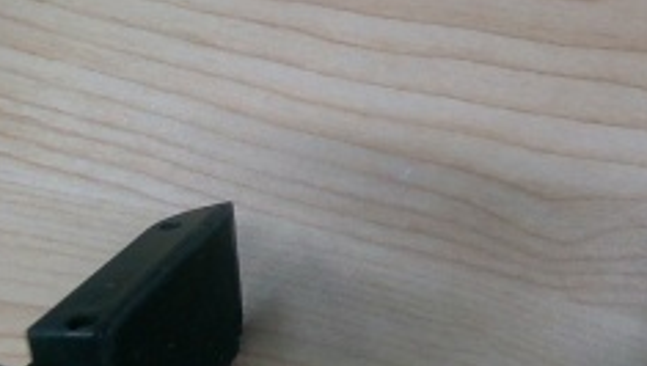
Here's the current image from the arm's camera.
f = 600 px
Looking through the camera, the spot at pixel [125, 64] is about 13.8 centimeters away.
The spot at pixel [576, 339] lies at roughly 9.4 centimeters from the camera.
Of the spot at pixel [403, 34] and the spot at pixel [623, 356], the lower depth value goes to the spot at pixel [623, 356].
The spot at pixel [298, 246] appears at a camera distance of 11.0 centimeters.
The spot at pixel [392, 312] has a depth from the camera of 10.2 centimeters.
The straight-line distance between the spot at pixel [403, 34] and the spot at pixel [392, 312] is 6.3 centimeters.
